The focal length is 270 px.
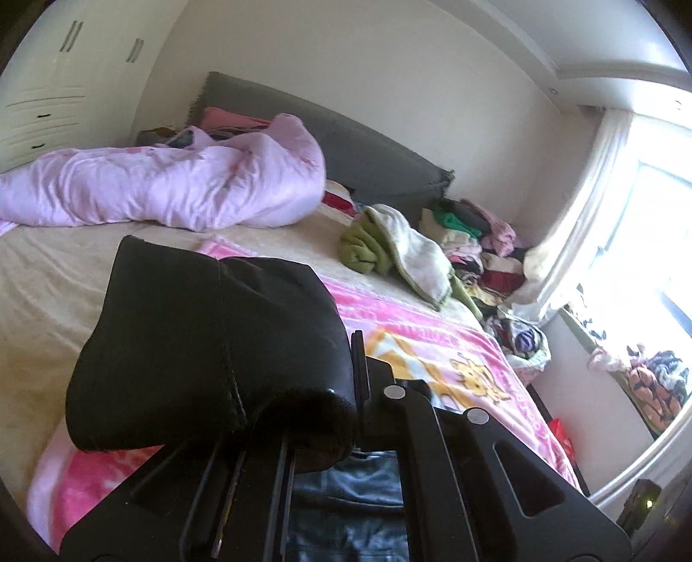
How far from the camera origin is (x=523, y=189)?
2.25 metres

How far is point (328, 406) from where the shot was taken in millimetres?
65

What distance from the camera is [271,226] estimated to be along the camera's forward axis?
942mm

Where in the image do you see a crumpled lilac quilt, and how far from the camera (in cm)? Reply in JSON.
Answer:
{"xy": [173, 186], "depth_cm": 56.3}

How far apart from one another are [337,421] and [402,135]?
231.3cm

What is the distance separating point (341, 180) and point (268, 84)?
1.03 metres

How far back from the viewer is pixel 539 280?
1.67m

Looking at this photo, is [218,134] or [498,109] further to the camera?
[498,109]

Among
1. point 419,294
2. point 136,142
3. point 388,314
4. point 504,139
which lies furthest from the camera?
point 504,139

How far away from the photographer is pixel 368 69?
66.92 inches

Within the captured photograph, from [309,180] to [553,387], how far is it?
209.2cm

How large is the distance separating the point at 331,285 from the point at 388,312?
18.2cm

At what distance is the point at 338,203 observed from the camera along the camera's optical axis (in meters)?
1.69

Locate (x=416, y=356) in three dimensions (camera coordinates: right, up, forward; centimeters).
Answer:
(17.8, -20.2, 63.0)

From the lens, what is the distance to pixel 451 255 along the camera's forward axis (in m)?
1.72

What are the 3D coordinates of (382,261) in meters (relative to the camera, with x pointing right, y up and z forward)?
(0.138, 0.052, 0.990)

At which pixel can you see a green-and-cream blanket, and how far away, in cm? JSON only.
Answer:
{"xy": [389, 247], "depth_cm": 98.0}

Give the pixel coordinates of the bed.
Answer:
(52,268)

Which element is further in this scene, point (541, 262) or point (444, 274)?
point (541, 262)

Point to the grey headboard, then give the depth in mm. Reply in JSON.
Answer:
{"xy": [368, 147], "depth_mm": 1858}

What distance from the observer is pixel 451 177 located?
203.7cm
